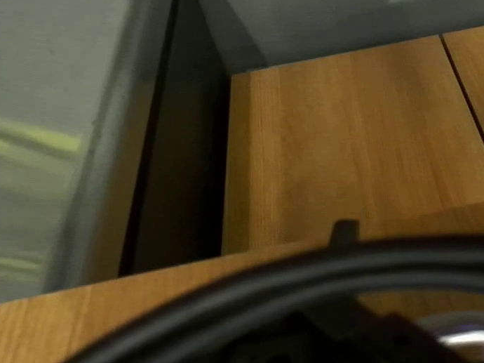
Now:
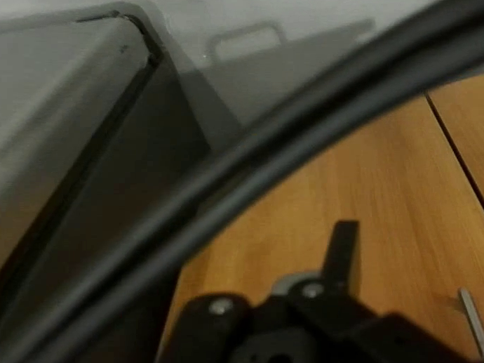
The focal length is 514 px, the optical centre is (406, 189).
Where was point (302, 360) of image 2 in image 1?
on the gripper
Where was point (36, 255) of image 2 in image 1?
[144, 211]
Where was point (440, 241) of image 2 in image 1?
[460, 201]
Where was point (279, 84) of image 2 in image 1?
[295, 5]
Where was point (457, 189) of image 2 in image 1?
[474, 151]
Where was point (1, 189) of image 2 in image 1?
[115, 156]
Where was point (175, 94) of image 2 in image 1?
[196, 11]
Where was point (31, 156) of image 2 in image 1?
[124, 117]
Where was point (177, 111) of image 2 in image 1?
[199, 30]
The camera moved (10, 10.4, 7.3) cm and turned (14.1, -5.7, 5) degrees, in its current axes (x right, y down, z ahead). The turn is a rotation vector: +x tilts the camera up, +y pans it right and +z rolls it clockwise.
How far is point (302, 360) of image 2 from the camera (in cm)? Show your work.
Match in image 1: it moves with the camera, so can't triangulate
Depth by eye: about 11.4 cm
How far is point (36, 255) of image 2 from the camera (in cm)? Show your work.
Match in image 1: (144, 211)
Lens distortion: small
Corrected for the turn = (144, 211) rotated by (-14.1, 5.7, -5) degrees = (204, 359)
Disparity in x = 204 - 36 = 168 px
Pixels from centre = 204 - 406 = -202 px
Depth = (focal length * move right - pixels from centre * move ahead) / disparity = (514 * 10 - (-202) * 7.3) / 168 = (5140 - (-1474.6)) / 168 = 6614.6 / 168 = 39.4 cm
